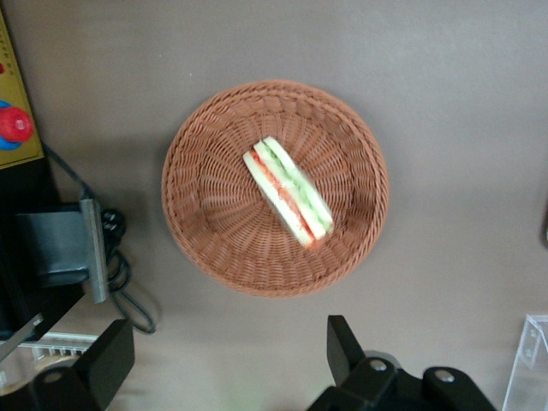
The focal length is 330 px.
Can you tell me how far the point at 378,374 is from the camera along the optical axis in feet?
0.331

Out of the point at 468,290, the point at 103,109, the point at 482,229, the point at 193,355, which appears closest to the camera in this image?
the point at 103,109

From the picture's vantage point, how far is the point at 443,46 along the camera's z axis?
1.337 ft

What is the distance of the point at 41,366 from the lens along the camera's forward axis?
610 mm

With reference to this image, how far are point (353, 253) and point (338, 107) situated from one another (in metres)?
0.196

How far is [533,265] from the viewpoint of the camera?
19.94 inches

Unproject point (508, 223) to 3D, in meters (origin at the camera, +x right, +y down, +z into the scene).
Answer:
(0.340, 0.019, 0.484)

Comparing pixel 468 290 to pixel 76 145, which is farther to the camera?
pixel 468 290

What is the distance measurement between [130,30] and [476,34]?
1.404 feet

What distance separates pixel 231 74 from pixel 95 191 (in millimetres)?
267

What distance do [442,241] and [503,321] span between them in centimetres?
18.9

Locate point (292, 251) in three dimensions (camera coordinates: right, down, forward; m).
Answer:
(0.024, 0.062, 0.500)

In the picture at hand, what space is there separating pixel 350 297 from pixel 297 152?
10.09 inches

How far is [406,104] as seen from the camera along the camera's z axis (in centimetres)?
43.3

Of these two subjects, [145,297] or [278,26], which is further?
[145,297]

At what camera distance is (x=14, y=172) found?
0.418 metres

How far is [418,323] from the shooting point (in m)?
0.552

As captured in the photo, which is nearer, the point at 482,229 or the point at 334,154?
the point at 334,154

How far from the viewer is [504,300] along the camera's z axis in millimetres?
530

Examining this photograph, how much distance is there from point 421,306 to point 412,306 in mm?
15

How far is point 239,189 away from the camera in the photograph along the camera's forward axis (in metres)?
0.468

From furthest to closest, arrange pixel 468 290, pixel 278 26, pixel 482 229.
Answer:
pixel 468 290 > pixel 482 229 > pixel 278 26

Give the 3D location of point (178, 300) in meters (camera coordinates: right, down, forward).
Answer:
(-0.165, 0.152, 0.559)
